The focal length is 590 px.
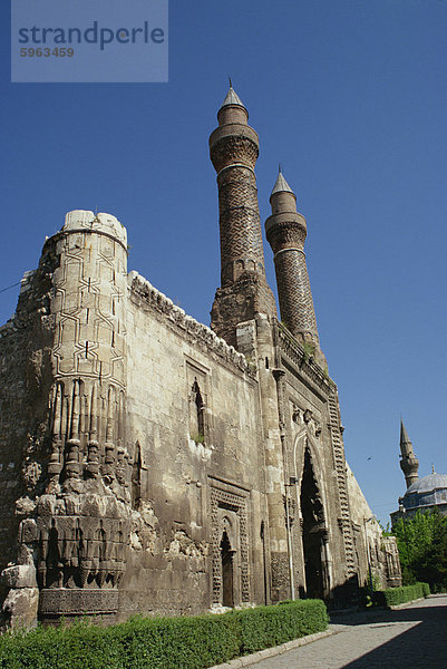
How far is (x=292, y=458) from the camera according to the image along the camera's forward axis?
51.1 feet

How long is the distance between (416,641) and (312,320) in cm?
1352

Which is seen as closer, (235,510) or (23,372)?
(23,372)

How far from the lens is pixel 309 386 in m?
19.0

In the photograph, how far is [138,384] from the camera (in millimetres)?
9531

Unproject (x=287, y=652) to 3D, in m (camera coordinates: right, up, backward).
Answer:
(1.02, -5.13, -9.46)

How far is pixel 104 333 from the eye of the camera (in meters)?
8.52

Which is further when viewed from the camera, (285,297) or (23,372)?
(285,297)

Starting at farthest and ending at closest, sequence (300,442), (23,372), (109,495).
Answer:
(300,442), (23,372), (109,495)

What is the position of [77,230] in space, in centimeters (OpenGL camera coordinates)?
(-223, 160, -898)

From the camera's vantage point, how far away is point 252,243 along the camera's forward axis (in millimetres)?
17359

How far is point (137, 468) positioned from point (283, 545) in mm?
5831

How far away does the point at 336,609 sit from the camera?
16984 millimetres

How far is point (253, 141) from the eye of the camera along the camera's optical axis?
1911 centimetres

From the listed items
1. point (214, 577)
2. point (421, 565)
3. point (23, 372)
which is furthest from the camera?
point (421, 565)

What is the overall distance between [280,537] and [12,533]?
7.13m

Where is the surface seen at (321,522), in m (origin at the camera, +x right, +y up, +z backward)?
(2.99, -5.72, -17.88)

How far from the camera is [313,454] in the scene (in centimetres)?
1792

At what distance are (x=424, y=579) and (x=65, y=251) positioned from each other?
118ft

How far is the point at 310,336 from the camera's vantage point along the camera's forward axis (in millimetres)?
21469

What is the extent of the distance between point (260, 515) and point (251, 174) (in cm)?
1071

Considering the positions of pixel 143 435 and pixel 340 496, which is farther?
pixel 340 496

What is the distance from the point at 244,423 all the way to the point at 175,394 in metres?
3.39
